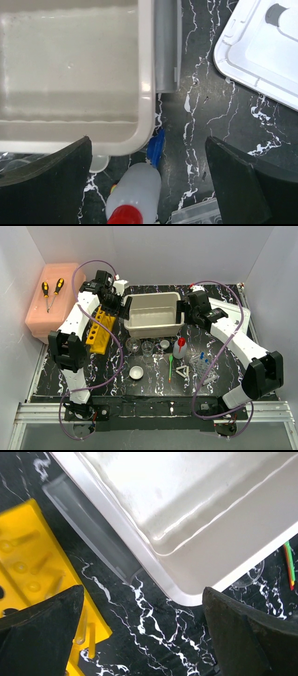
- Work out how far the red-capped squeeze bottle near 136,196 is from the camera's viewpoint. Roughly is fine.
- It's about 220 millimetres away.
- Work out how far point 129,109 is from the camera's viewpoint. Roughly is fine.
- It's about 318 millimetres away.
- Work out how far point 189,141 is from the camera's viewpoint. Roughly is fine.
- It's about 310 millimetres away.
- Work out how far point 40,102 is from the camera's viewpoint. Roughly is fine.
- It's about 335 millimetres away.
